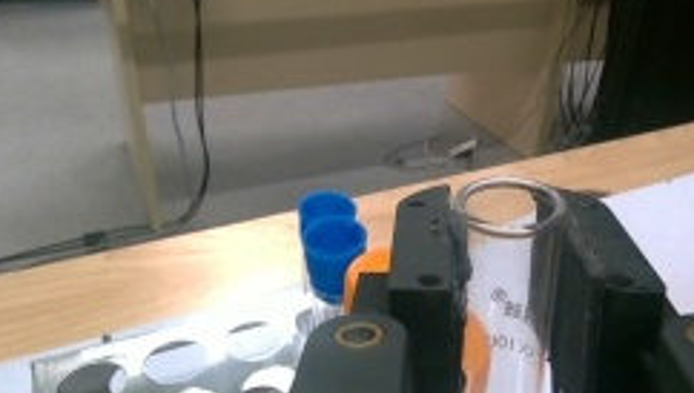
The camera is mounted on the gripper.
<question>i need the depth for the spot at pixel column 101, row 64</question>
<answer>275 cm.</answer>
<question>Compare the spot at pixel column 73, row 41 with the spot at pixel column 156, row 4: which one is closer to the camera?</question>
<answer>The spot at pixel column 156, row 4.</answer>
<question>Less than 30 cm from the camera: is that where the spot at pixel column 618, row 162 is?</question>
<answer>No.</answer>
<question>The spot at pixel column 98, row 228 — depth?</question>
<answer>167 cm.</answer>
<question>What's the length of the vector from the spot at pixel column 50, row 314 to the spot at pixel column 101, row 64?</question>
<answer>260 cm.</answer>
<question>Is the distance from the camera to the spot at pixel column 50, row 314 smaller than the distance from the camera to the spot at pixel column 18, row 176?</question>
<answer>Yes.</answer>
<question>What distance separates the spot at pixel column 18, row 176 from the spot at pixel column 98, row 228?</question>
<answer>40 cm.</answer>
